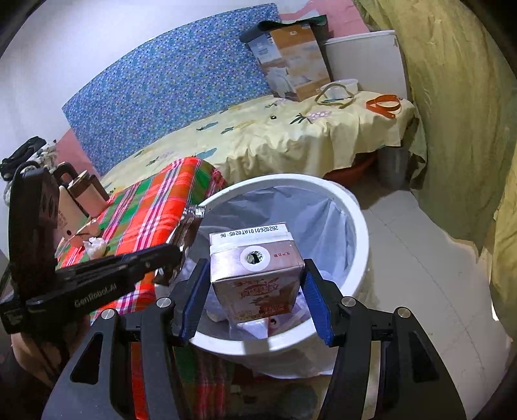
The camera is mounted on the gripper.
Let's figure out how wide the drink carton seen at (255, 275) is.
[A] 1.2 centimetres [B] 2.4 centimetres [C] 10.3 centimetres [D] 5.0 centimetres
D
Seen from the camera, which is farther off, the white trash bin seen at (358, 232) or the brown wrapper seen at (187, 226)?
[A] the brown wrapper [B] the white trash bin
A
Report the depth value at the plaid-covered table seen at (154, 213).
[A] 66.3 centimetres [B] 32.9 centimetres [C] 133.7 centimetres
B
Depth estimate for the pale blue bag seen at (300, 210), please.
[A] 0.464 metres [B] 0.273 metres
B
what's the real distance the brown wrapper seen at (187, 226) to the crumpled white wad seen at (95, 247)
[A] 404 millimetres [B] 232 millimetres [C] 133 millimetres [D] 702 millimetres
B
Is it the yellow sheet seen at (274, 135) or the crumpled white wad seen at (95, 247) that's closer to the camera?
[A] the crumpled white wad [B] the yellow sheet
A
